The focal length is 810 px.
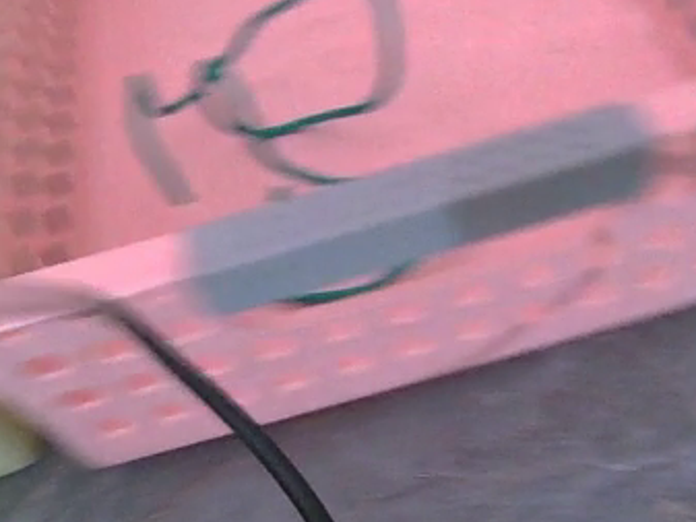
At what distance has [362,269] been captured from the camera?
0.140 metres

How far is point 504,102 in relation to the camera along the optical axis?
0.846ft

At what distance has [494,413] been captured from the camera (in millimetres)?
198

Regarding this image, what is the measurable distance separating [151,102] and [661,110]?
0.210 m

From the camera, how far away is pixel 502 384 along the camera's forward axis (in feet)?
0.665

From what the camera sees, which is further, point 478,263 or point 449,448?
point 449,448

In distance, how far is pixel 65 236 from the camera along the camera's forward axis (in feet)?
0.786

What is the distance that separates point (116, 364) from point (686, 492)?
0.128 meters

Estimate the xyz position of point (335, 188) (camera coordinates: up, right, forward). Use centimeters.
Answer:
(1.2, -0.2, 13.7)

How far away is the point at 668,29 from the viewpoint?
24.9 cm

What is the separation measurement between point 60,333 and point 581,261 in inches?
4.13

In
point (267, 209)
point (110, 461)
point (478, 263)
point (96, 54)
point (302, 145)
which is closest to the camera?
point (267, 209)

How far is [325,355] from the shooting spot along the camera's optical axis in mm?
182

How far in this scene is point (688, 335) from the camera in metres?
0.199

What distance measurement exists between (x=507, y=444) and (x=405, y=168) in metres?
0.087

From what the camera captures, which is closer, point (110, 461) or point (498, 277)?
point (498, 277)

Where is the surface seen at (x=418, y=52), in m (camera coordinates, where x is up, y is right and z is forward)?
(0.071, 0.024, 0.282)

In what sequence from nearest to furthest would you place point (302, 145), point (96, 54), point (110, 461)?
point (110, 461) < point (302, 145) < point (96, 54)

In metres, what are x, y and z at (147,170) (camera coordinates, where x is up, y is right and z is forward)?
(0.030, -0.068, 0.277)

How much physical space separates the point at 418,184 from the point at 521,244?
1.31 inches

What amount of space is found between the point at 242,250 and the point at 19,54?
0.526 feet

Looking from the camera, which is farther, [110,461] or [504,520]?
[110,461]

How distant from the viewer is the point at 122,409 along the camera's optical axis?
185 millimetres
